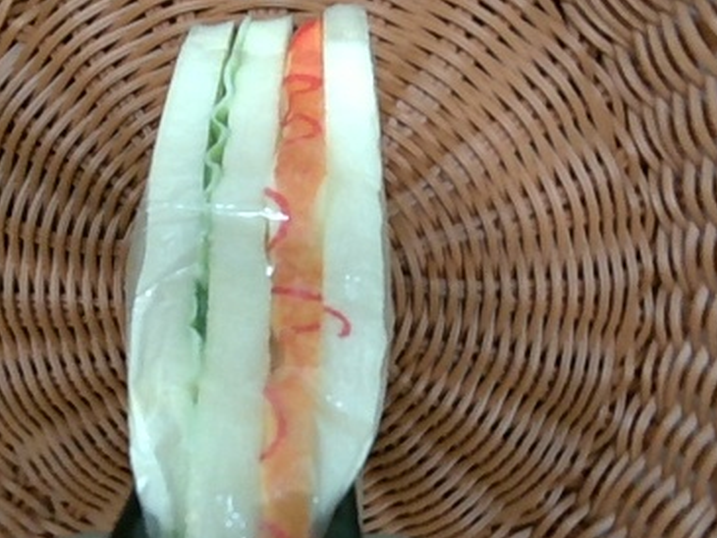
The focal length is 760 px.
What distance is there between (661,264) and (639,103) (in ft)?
0.154

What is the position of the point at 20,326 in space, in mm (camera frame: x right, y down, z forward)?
(-105, 18, 230)

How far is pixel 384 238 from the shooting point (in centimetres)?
15.1

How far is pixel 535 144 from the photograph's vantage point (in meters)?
0.218

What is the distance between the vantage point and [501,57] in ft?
0.700

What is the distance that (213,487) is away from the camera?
0.419 ft

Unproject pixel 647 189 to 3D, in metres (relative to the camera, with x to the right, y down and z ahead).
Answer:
(0.082, -0.023, 0.223)

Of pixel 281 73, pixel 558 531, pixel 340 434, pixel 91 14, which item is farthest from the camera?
pixel 558 531

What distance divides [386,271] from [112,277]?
0.112 metres

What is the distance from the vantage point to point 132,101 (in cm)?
21.7

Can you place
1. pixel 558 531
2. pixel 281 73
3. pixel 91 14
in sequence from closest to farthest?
pixel 281 73 < pixel 91 14 < pixel 558 531

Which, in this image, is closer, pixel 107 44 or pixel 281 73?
pixel 281 73

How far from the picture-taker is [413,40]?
213 millimetres

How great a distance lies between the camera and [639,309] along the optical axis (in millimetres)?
230

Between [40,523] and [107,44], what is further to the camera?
[40,523]

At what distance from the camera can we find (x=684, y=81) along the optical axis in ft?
0.650

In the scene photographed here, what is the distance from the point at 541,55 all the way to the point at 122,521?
0.161m

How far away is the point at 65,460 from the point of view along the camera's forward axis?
0.787ft

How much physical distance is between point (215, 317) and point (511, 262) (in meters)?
0.111

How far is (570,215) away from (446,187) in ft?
0.118

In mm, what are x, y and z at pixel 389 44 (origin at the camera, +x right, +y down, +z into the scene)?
(9, -63, 214)

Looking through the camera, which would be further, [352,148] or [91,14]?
[91,14]
